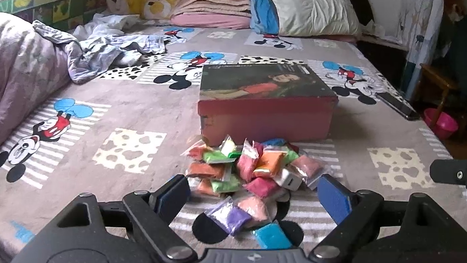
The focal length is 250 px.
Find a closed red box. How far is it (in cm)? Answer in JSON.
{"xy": [267, 109], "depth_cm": 48.6}
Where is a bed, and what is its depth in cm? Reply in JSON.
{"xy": [88, 129], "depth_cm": 53.0}
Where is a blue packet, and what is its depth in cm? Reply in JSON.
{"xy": [272, 235], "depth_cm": 32.3}
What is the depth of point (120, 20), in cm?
130.0
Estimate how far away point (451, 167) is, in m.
0.14
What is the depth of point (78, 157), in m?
0.44
